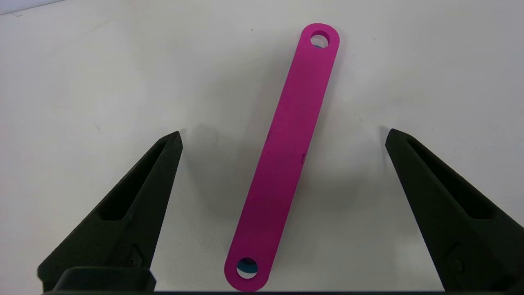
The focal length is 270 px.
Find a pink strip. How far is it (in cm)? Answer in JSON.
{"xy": [290, 134], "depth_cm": 12.2}
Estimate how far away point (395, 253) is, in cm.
12.7
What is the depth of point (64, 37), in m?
0.152
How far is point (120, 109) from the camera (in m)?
0.142
